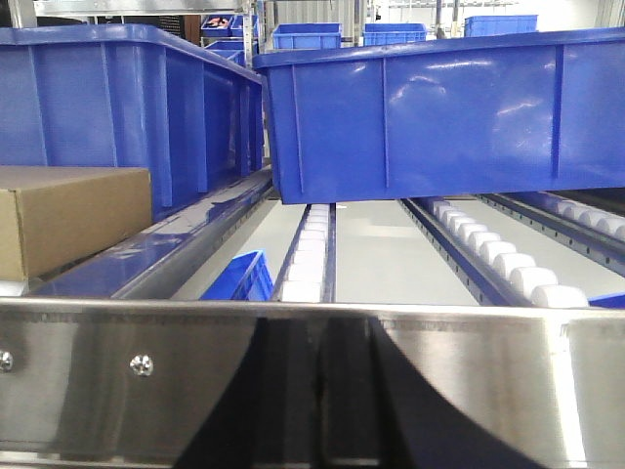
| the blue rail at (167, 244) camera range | 288mm |
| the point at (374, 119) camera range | 532mm |
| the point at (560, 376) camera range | 177mm |
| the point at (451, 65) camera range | 519mm |
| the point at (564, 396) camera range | 176mm |
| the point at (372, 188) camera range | 554mm |
